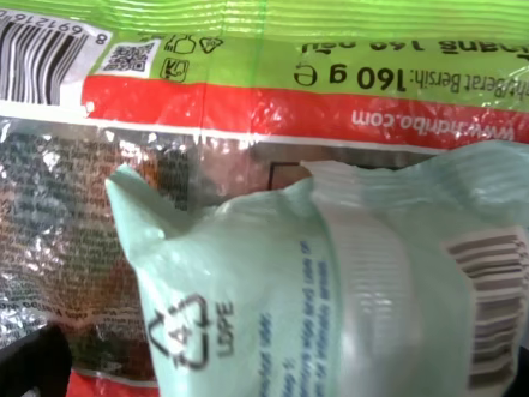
[request] Looking from the camera, on which side of the long barcode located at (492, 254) would you find the green packet located at (337, 289), right or left?
[reply] left
[request] Moving the center of a region of interest from the long barcode over to the green packet located at (337, 289), is the horizontal move to the left or right?
[reply] left
